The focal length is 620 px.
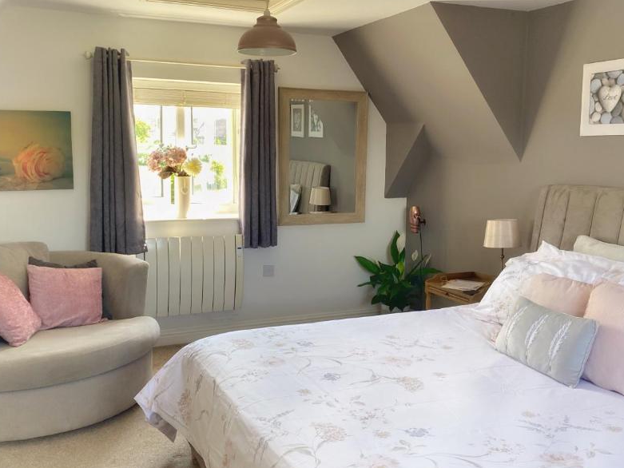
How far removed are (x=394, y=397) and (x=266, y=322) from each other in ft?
9.34

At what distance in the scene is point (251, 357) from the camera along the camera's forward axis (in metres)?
2.64

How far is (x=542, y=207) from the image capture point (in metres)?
3.78

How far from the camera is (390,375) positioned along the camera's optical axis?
247cm

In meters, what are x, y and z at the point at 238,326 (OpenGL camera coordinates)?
(-0.58, -0.73, -4.93)

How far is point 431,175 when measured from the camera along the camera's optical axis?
507 centimetres

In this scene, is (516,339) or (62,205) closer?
(516,339)

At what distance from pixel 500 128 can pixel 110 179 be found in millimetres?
2652

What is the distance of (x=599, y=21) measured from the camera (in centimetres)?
347

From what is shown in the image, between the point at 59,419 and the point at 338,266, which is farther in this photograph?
the point at 338,266

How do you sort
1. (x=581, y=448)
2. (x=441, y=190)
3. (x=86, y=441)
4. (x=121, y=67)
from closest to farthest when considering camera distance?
(x=581, y=448) → (x=86, y=441) → (x=121, y=67) → (x=441, y=190)

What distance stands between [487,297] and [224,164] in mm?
2444

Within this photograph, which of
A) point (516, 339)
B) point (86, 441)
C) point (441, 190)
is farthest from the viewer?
point (441, 190)

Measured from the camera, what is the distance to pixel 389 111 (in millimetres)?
5084

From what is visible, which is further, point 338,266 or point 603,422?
point 338,266

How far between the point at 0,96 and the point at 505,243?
3377mm

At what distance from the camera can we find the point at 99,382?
3.31 m

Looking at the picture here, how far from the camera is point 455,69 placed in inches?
158

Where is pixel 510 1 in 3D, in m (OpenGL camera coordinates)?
(1.19, 1.39, -3.66)

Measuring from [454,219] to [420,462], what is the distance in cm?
322

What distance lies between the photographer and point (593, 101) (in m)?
3.52

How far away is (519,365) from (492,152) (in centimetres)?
209

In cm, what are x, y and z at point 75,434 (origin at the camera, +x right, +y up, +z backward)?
(-123, -104, -326)
